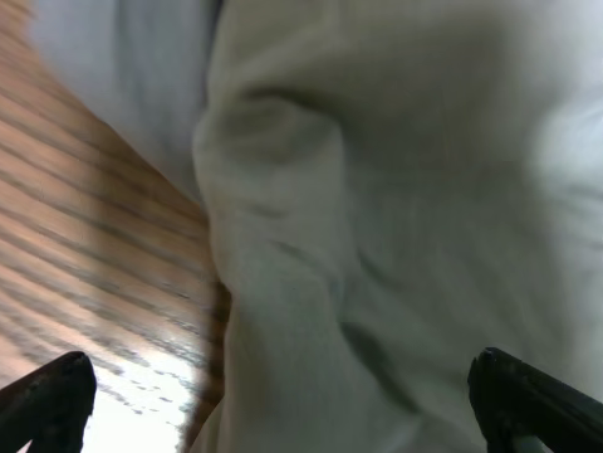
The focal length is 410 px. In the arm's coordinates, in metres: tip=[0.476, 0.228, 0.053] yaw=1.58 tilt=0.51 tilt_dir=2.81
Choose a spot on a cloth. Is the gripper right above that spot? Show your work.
Cloth: pixel (437, 140)
Where the gripper would land: (255, 327)
Error right in the picture ≈ 0.072 m
Error up in the picture ≈ 0.069 m
Picture right, in the arm's axes = (cos(yaw), sin(yaw)) = (cos(1.58), sin(1.58)) = (-0.009, 1.000)
Picture up, in the arm's axes = (-sin(yaw), cos(yaw)) = (-1.000, -0.009)
Move = error right × picture right + error up × picture up = 0.072 × (-0.009, 1.000) + 0.069 × (-1.000, -0.009) = (-0.070, 0.071) m
Goal = tip + move = (0.476, 0.228) + (-0.070, 0.071) = (0.406, 0.299) m
Length of the move = √((-0.070)² + 0.071²) = 0.100 m
Lined up (within 0.02 m)? 0.100 ≥ 0.02, so no
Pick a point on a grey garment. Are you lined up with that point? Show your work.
Grey garment: pixel (124, 48)
Where the gripper would land: (255, 327)
Error right in the picture ≈ -0.045 m
Error up in the picture ≈ 0.094 m
Picture right, in the arm's axes = (cos(yaw), sin(yaw)) = (cos(1.58), sin(1.58)) = (-0.009, 1.000)
Picture up, in the arm's axes = (-sin(yaw), cos(yaw)) = (-1.000, -0.009)
Move = error right × picture right + error up × picture up = -0.045 × (-0.009, 1.000) + 0.094 × (-1.000, -0.009) = (-0.094, -0.046) m
Goal = tip + move = (0.476, 0.228) + (-0.094, -0.046) = (0.382, 0.182) m
Length of the move = √((-0.094)² + (-0.046)²) = 0.105 m
Lined up (within 0.02 m)? 0.105 ≥ 0.02, so no
